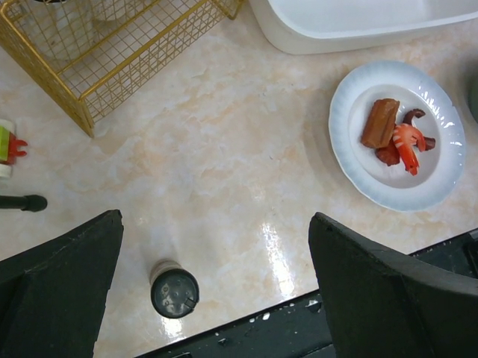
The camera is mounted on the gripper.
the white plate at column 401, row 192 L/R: right
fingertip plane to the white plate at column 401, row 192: 17.6 centimeters
